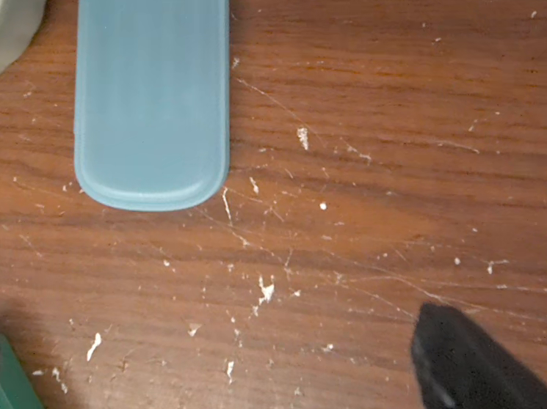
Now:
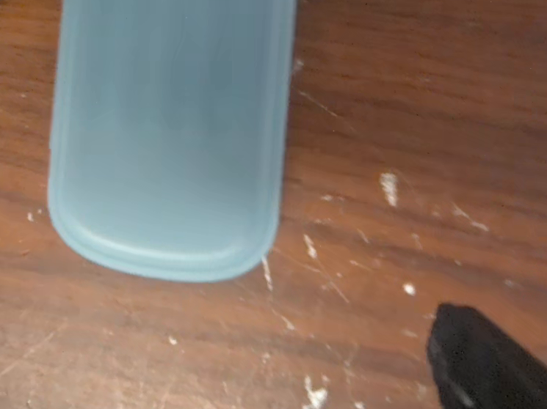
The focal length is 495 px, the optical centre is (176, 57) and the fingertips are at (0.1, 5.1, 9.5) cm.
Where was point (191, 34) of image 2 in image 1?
[160, 48]
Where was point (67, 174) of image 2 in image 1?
[86, 148]
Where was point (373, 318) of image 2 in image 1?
[300, 230]
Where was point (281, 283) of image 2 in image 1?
[236, 213]
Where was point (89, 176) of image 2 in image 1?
[102, 147]
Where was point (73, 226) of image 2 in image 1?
[93, 184]
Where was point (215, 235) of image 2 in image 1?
[186, 177]
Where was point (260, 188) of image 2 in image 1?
[213, 145]
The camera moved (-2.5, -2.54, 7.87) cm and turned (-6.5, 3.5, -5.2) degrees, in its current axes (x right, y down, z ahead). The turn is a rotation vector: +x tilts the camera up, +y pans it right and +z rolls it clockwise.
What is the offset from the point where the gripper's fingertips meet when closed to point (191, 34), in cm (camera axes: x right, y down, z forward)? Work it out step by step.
Same point in image 1: (160, 48)
Lens distortion: small
Corrected for the turn = (160, 48) rotated by (6.5, -3.5, 5.2) degrees = (133, -11)
Disparity in x = 133 − 191 = -58 px
Pixels from centre = 133 − 176 = -43 px
Depth = (focal length × move right − pixels from centre × move ahead) ÷ disparity = (495 × (-2.5) − (-43) × 7.87) ÷ (-58) = (-1237.5 − (-338.41)) ÷ (-58) = -899.09 ÷ (-58) = 15.5 cm
Right of the camera = (x − centre x) × depth ÷ focal length = (191 − 176) × 15.5 ÷ 495 = 0.5 cm
Down from the camera = (y − centre y) × depth ÷ focal length = (34 − 57) × 15.5 ÷ 495 = -0.7 cm
From the fingertips = (right, down, depth) − fingertips = (0.5, -0.7, 15.5) − (0.1, 5.1, 9.5) = (0.4, -5.8, 6.0) cm
Would the fingertips close on that exact spot? no
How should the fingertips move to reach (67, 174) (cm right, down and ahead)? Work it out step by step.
Same point in image 1: (86, 148)
Lens distortion: small
Corrected for the turn = (86, 148) rotated by (6.5, -3.5, 5.2) degrees = (50, 82)
Disparity in y = 82 − 174 = -92 px
Pixels from centre = 82 − 57 = 25 px
Depth = (focal length × move down − pixels from centre × move ahead) ÷ disparity = (495 × (-2.54) − 25 × 7.87) ÷ (-92) = (-1257.3 − 196.75) ÷ (-92) = -1454.05 ÷ (-92) = 15.8 cm
Right of the camera ≈ -3.5 cm
Down from the camera ≈ 3.5 cm
From the fingertips = (right, down, depth) − fingertips = (-3.5, 3.5, 15.8) − (0.1, 5.1, 9.5) = (-3.6, -1.6, 6.3) cm
Would the fingertips close on that exact spot? no
